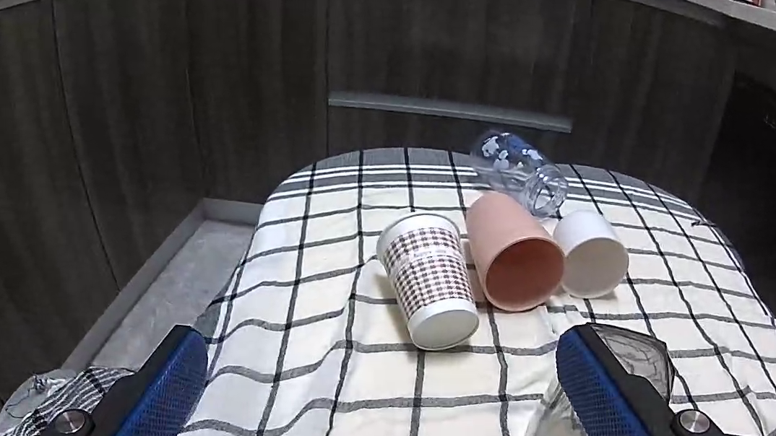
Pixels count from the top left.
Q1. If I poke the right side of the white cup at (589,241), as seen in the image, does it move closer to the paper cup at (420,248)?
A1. yes

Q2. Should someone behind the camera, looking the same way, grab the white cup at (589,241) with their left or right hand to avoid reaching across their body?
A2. right

